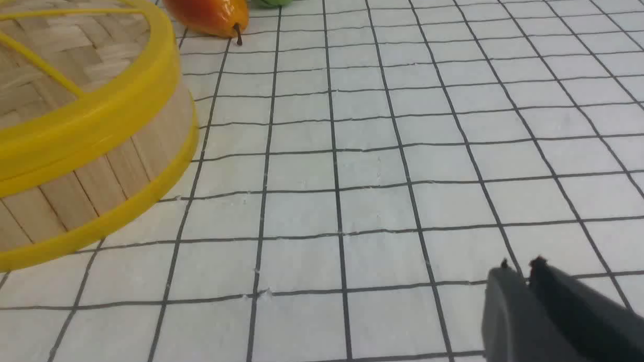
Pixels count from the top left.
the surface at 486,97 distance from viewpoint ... 39.0 cm
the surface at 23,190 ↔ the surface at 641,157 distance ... 38.3 cm
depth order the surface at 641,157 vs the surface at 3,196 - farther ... the surface at 641,157
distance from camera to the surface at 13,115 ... 25.6 cm
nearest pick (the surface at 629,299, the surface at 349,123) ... the surface at 629,299
